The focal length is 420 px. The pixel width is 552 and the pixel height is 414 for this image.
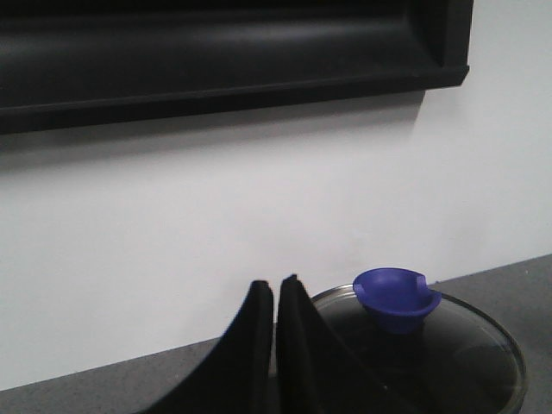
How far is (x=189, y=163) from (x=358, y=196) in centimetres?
23.1

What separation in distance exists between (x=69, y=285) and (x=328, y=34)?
40.5 centimetres

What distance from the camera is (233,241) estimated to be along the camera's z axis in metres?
0.536

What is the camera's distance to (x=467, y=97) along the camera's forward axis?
0.586m

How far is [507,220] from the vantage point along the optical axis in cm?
66.7

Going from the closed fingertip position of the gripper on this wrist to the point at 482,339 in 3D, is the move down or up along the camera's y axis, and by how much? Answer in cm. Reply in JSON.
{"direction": "down", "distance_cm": 7.4}

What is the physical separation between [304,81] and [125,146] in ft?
0.674

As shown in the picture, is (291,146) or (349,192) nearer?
(291,146)

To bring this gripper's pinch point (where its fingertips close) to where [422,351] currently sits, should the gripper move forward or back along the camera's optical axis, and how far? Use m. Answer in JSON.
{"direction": "forward", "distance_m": 0.171}

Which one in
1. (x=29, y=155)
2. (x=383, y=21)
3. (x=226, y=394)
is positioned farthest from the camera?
(x=383, y=21)

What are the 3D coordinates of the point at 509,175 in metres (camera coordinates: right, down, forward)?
(0.350, -0.022, 0.644)

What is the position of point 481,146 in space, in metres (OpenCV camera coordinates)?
(0.294, -0.063, 0.615)

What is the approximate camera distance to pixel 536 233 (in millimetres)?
694

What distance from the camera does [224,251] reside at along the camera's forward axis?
21.10 inches

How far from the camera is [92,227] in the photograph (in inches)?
18.77

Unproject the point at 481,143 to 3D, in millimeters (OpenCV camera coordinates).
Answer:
(293, -66, 613)

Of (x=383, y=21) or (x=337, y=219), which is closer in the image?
(x=383, y=21)

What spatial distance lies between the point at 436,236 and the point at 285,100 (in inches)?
13.34

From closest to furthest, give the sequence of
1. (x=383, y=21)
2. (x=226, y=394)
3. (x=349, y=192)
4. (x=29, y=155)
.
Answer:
(x=226, y=394) < (x=29, y=155) < (x=383, y=21) < (x=349, y=192)

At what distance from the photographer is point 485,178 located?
0.632m

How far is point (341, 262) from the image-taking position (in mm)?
596

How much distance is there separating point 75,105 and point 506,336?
0.394 metres

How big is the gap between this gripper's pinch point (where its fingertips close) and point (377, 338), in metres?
0.208

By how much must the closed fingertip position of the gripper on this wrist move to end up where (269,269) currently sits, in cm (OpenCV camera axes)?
(-0.9, 7.2, 44.7)

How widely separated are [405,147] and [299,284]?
0.507m

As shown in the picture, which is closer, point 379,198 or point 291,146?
point 291,146

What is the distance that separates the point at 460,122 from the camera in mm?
593
